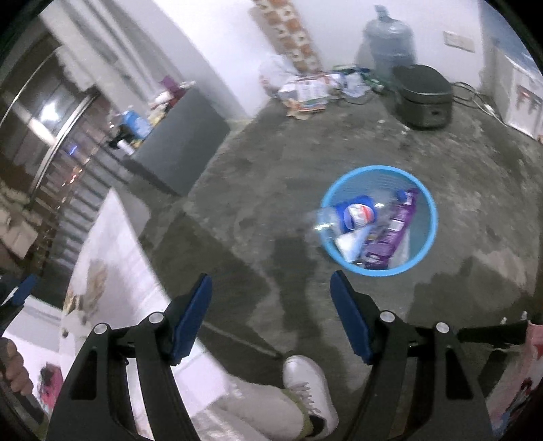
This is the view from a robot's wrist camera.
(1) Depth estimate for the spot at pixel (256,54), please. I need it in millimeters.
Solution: 1033 millimeters
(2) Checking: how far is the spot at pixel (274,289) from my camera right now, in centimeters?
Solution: 66.0 centimeters
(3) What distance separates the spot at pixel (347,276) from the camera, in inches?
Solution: 22.2 inches
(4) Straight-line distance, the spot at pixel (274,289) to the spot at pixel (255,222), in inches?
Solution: 11.0 inches
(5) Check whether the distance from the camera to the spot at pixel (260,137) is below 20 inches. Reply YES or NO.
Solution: NO
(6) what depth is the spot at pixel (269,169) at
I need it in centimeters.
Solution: 92.0 centimeters
